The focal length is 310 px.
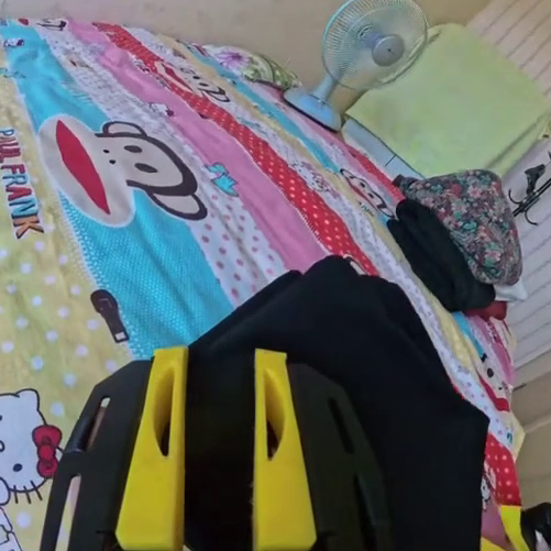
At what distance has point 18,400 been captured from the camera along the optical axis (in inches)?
4.66

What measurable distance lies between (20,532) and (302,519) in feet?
0.468

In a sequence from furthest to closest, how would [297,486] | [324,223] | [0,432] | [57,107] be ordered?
[324,223] > [57,107] > [0,432] > [297,486]

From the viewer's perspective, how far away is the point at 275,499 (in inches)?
2.38

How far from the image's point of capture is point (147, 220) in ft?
0.906

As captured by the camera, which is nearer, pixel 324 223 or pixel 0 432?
pixel 0 432

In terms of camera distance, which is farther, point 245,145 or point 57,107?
point 245,145

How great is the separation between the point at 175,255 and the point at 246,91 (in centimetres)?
87.8

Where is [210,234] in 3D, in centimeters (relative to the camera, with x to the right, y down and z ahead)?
(-6.5, -4.3, 32.0)

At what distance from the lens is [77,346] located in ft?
0.532

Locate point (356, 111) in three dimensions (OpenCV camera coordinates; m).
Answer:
(0.591, -1.173, 2.089)

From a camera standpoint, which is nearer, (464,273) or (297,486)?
(297,486)

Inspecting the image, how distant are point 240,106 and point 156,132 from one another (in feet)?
1.430

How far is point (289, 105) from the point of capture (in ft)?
3.701

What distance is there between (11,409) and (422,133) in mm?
2353

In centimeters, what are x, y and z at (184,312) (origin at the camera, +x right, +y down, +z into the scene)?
(-7.2, 2.8, 23.7)

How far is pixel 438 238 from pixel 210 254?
57.6 centimetres

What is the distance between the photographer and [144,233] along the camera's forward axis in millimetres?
263

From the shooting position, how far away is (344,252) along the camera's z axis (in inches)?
19.83

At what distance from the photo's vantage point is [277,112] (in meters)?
0.941

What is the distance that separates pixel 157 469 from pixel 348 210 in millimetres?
630

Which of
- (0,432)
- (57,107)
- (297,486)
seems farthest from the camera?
(57,107)

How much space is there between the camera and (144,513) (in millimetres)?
51
